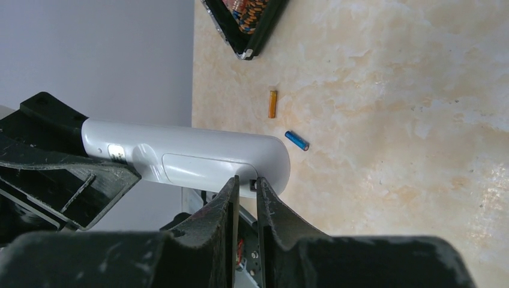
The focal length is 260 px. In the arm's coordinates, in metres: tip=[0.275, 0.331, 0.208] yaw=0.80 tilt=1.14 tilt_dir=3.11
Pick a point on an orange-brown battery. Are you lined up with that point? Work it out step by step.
Orange-brown battery: at (272, 92)
Where the gripper would land if lowered straight down: (279, 175)
Error right in the image ≈ -0.198 m
Error up in the image ≈ 0.069 m
Image right, in the arm's axes = (cos(yaw), sin(yaw)) = (cos(0.80), sin(0.80)) = (0.697, 0.717)
Image up, in the arm's axes = (-sin(yaw), cos(yaw)) = (-0.717, 0.697)
Move = error right × image right + error up × image up = -0.198 × (0.697, 0.717) + 0.069 × (-0.717, 0.697) = (-0.187, -0.094) m
Goal = tip + move = (0.275, 0.331) + (-0.187, -0.094) = (0.088, 0.237) m
Distance to move = √((-0.187)² + (-0.094)²) = 0.209 m
Lined up (within 0.02 m)? 0.209 ≥ 0.02, so no
